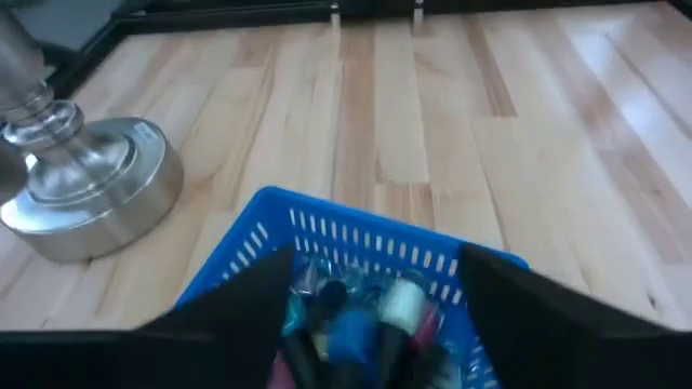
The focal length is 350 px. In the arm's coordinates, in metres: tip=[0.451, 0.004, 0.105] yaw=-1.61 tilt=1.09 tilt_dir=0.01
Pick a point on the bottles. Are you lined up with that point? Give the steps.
Bottles: pixel (362, 318)
Where the gripper would land if lowered vertically: (386, 349)
Gap right in the picture ≈ -0.011 m
Gap up in the picture ≈ 0.015 m
Picture right, in the arm's axes = (cos(yaw), sin(yaw)) = (cos(-1.61), sin(-1.61)) = (-0.039, -0.999)
Picture up, in the arm's axes = (-sin(yaw), cos(yaw)) = (0.999, -0.039)
Move = gap right × picture right + gap up × picture up = -0.011 × (-0.039, -0.999) + 0.015 × (0.999, -0.039) = (0.015, 0.010) m
Target = tip + move = (0.451, 0.004) + (0.015, 0.010) = (0.466, 0.014) m
Distance to move = √(0.015² + 0.010²) = 0.018 m
Lined up (within 0.02 m)? 0.018 < 0.02, so yes
